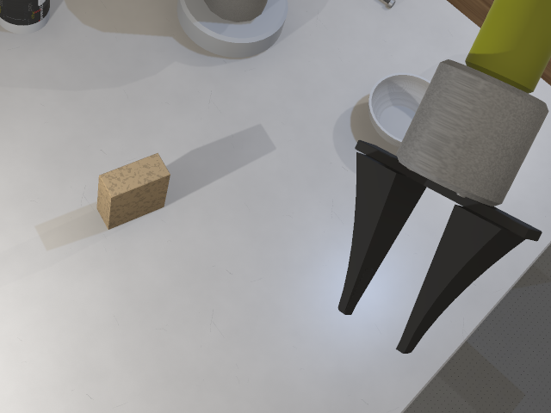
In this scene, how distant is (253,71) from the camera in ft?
3.479

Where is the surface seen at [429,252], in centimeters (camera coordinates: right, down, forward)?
(16.6, 5.0, 99.3)

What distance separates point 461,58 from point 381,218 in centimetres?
67.0

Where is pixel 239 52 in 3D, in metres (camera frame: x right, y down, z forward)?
(-0.041, -0.176, 1.053)

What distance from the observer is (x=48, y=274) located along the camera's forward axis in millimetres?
896

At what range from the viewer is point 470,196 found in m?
0.479

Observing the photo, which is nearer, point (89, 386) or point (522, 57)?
point (522, 57)

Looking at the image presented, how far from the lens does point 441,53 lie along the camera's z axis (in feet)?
3.709

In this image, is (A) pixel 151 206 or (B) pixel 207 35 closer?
(A) pixel 151 206

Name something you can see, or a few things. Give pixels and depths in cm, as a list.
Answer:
- box (133,190): 88.2 cm

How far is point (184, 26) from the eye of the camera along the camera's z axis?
1056 mm

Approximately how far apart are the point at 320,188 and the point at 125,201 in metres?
0.225

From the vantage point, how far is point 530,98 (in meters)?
0.470

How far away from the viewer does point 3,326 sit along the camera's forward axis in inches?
33.95

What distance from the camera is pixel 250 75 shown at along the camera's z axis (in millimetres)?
1057

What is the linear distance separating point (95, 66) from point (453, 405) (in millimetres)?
1043

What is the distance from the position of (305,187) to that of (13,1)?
369 millimetres

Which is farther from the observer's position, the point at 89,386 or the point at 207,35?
the point at 207,35
